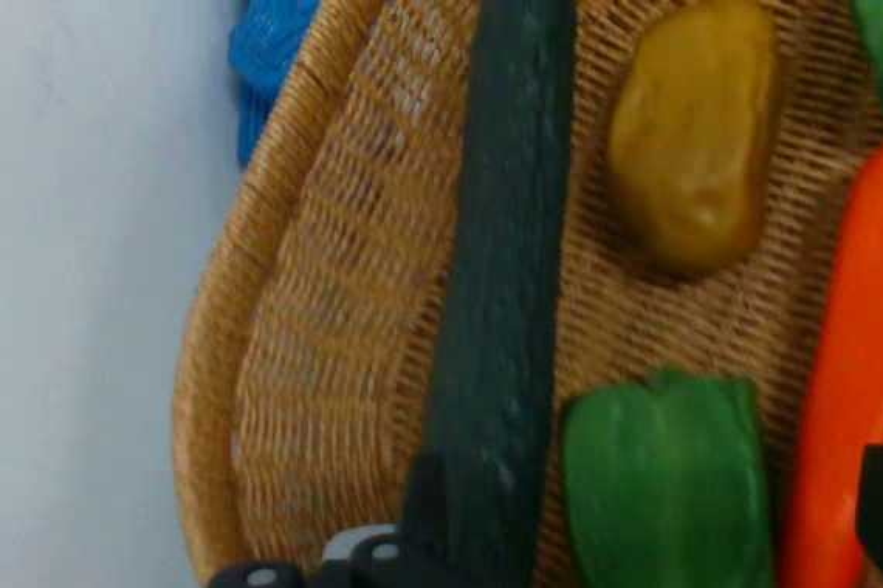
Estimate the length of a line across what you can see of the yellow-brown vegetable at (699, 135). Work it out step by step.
Physical span: about 5.5 cm
Edge pixels: (611, 123), (772, 146)
Span in pixels = sqrt((772 - 611)^2 + (146 - 123)^2) = 163 px
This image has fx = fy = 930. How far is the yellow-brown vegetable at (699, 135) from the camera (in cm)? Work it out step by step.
Depth = focal length * physical span / span in pixels = 930 * 5.5 / 163 = 31.4 cm
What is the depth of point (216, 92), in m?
0.568
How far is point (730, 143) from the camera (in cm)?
31.0
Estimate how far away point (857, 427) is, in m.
0.298
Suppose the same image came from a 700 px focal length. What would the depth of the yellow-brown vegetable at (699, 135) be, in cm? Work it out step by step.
Depth = focal length * physical span / span in pixels = 700 * 5.5 / 163 = 23.6 cm
